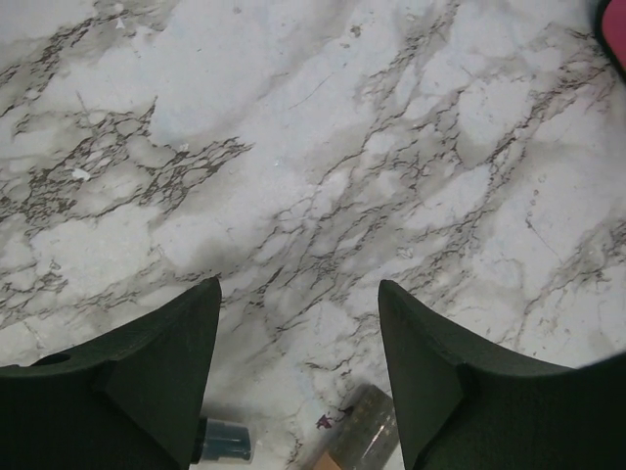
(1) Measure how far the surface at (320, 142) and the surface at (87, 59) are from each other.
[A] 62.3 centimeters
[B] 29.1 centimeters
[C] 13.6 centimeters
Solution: C
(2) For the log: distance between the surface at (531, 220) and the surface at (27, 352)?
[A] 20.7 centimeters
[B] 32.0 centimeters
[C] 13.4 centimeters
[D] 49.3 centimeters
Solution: B
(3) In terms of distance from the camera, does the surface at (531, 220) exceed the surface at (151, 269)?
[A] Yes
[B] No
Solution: A
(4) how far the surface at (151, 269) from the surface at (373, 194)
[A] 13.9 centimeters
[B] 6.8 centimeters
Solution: A
